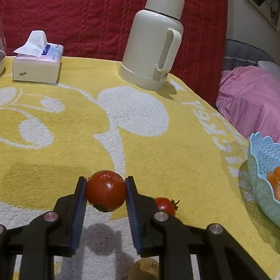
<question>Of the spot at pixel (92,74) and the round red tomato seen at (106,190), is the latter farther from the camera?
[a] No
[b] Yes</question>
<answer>[a]</answer>
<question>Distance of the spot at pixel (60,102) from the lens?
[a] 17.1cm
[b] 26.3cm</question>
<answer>[b]</answer>
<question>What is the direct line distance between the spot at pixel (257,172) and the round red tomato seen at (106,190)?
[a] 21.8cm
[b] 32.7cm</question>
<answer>[a]</answer>
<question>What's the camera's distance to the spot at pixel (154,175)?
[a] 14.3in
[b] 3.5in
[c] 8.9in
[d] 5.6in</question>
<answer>[c]</answer>
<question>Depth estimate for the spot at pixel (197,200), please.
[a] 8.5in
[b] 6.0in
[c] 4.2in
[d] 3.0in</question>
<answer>[a]</answer>
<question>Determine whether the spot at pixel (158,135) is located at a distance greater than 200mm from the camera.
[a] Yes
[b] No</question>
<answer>[a]</answer>
